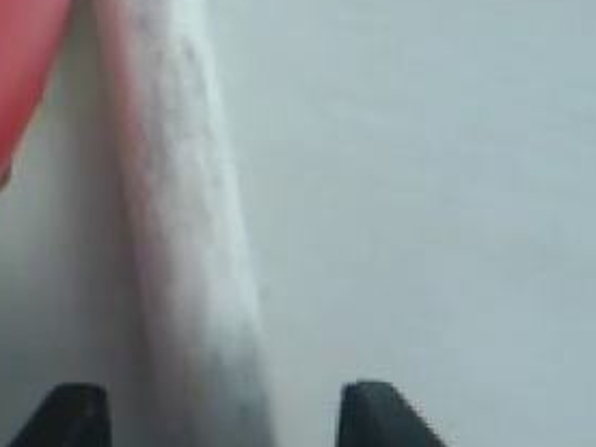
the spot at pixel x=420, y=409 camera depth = 14 cm
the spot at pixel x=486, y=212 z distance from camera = 14 cm
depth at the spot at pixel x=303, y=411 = 14 cm
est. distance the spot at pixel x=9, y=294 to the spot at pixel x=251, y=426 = 4 cm
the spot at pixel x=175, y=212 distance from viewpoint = 13 cm
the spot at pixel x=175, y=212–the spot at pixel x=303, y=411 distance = 3 cm
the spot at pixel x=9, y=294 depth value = 14 cm
